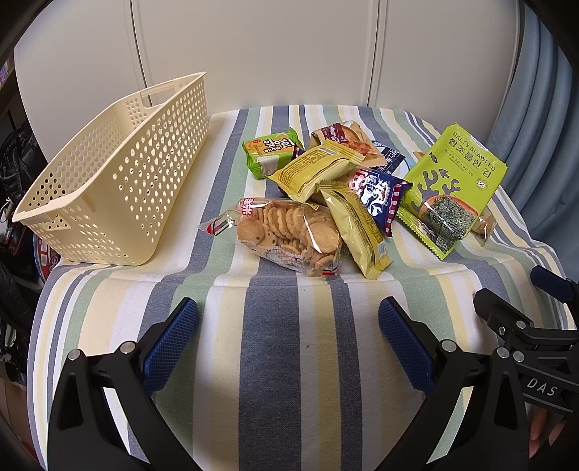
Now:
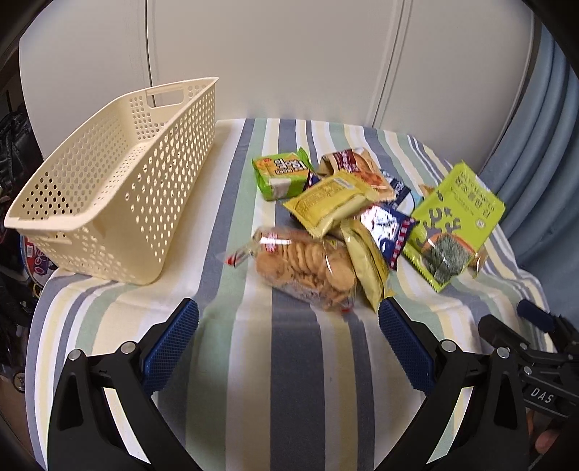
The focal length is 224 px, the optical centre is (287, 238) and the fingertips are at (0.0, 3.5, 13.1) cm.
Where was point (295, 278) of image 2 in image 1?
[278, 244]
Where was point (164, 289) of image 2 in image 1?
[155, 267]
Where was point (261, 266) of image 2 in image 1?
[241, 233]
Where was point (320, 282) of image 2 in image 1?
[304, 247]
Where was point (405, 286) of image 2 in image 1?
[403, 253]
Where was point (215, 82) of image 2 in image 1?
[203, 75]
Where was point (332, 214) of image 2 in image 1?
[314, 179]
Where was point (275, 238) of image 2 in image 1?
[252, 202]
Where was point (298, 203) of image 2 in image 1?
[282, 174]
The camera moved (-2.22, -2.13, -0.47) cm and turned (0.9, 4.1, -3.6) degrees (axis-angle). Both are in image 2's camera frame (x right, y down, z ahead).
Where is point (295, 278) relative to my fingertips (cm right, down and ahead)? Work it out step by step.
In image 1: (278, 244)
Lens distortion: small
With the camera's turn undone = (278, 244) rotated by (-0.9, -4.1, 3.6) degrees = (261, 246)
Parallax in x = 261 − 295 = -34 px
Pixels from centre = 261 − 287 = -26 px
Depth = (focal length × move right − pixels from centre × move ahead) / parallax = (224 × (-2.22) − (-26) × (-0.47)) / (-34) = (-497.28 − 12.22) / (-34) = -509.5 / (-34) = 15.0 cm
Right of the camera = (x − centre x) × depth / focal length = (295 − 287) × 15.0 / 224 = 0.5 cm
Down from the camera = (y − centre y) × depth / focal length = (278 − 238) × 15.0 / 224 = 2.7 cm
From the fingertips = (right, down, depth) − fingertips = (0.5, 2.7, 15.0) − (0.0, 3.5, 13.1) = (0.5, -0.8, 1.9) cm
Would the fingertips close on that exact spot? no
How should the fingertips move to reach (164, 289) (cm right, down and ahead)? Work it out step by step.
In image 1: (155, 267)
Lens distortion: large, but it mostly cancels out here
With the camera's turn undone = (155, 267) rotated by (-0.9, -4.1, 3.6) degrees = (130, 263)
Parallax in x = 130 − 164 = -34 px
Pixels from centre = 130 − 287 = -157 px
Depth = (focal length × move right − pixels from centre × move ahead) / parallax = (224 × (-2.22) − (-157) × (-0.47)) / (-34) = (-497.28 − 73.79) / (-34) = -571.07 / (-34) = 16.8 cm
Right of the camera ≈ -10.6 cm
Down from the camera ≈ 4.4 cm
From the fingertips = (right, down, depth) − fingertips = (-10.6, 4.4, 16.8) − (0.0, 3.5, 13.1) = (-10.6, 0.9, 3.7) cm
Would the fingertips close on that exact spot? no
